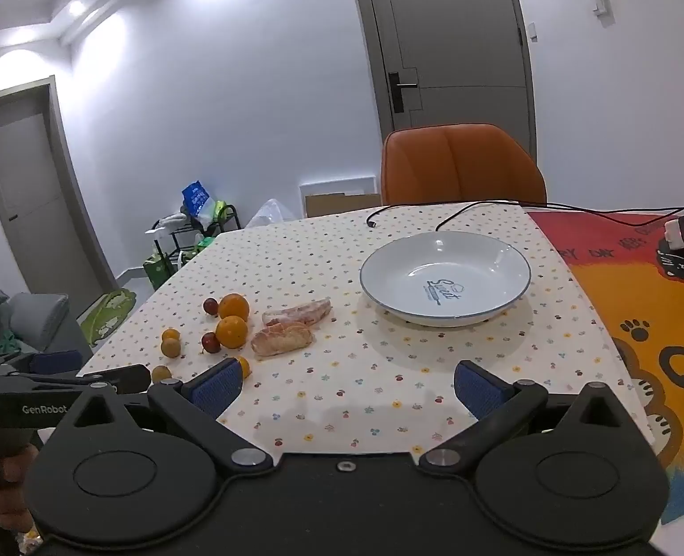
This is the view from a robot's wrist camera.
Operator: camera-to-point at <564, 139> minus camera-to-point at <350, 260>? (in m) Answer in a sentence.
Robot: The distance from the camera to the point at <564, 139> minus the distance to the point at <350, 260> comes out to 0.65 metres.
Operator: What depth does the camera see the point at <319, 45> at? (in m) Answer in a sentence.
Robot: Along the camera's viewing axis, the point at <319, 45> is 1.49 metres out.
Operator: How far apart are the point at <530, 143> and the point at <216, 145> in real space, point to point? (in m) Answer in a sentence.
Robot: The actual distance between the point at <530, 143> and the point at <216, 145> is close to 1.88 metres.
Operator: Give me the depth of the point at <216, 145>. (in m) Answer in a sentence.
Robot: The distance from the camera to the point at <216, 145> is 1.88 metres.
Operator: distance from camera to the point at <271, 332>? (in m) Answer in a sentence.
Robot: The range from the camera to the point at <271, 332> is 0.36 metres.
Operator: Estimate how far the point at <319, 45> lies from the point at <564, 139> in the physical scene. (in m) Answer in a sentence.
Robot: Taking depth into account, the point at <564, 139> and the point at <319, 45> are 1.35 metres apart.
